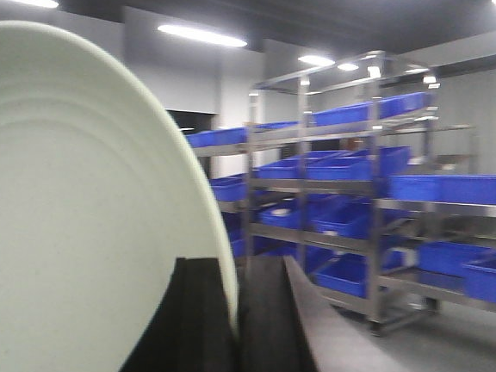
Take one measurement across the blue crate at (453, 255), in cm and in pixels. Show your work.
Physical size ≈ 17.1 cm
Opposite edges: (450, 275), (455, 243)
Size in pixels = √((455 - 450)² + (275 - 243)²) = 32 px
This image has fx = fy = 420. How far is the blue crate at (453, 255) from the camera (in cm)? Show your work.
Distance from the camera = focal length · physical size / size in pixels = 420 · 17.1 / 32 = 224.4 cm
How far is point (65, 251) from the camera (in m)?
0.166
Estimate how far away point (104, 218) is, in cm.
16.0
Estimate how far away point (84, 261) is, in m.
0.161
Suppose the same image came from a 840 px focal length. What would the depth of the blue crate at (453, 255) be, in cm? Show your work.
Distance from the camera = focal length · physical size / size in pixels = 840 · 17.1 / 32 = 448.9 cm
